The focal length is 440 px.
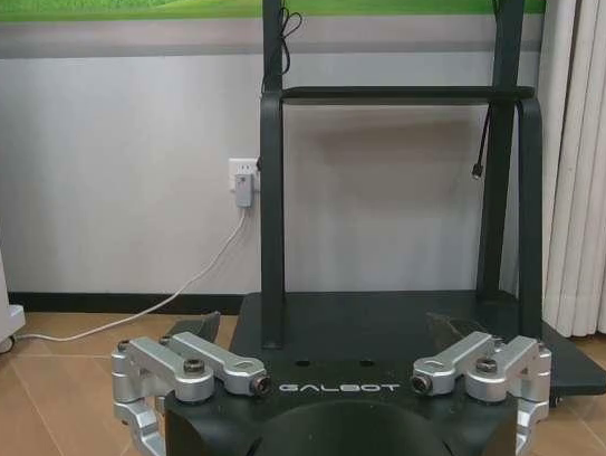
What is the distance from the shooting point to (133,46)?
1075mm

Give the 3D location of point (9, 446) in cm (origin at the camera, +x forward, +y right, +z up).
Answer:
(73.3, -49.5, -36.9)

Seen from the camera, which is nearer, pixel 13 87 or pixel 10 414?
pixel 10 414

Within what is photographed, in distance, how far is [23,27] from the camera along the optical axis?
3.507 ft

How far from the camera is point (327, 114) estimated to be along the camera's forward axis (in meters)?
1.10

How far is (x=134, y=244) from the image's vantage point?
1.20 meters

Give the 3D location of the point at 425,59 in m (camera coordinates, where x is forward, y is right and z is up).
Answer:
(1.068, 0.304, 0.416)

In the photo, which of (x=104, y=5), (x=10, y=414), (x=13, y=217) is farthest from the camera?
(x=13, y=217)

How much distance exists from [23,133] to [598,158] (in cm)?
141.0

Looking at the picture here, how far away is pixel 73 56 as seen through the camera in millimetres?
1084

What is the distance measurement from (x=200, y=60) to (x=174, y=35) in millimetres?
87

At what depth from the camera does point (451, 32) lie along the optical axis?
1.05 meters

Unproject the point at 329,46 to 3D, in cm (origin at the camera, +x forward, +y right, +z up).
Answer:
(106.6, 6.6, 44.8)

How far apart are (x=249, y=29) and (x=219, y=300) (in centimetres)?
71.6

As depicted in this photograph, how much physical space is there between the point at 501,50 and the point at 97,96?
98.3 cm

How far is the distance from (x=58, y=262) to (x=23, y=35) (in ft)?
1.96

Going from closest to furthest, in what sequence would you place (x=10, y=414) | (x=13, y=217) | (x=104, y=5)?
(x=10, y=414)
(x=104, y=5)
(x=13, y=217)

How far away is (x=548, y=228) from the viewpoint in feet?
3.33

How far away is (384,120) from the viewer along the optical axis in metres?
1.10

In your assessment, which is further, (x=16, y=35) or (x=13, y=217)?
(x=13, y=217)

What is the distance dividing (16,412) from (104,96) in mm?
744

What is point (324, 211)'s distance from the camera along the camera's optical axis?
116.4 centimetres

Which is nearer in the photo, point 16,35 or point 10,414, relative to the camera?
point 10,414
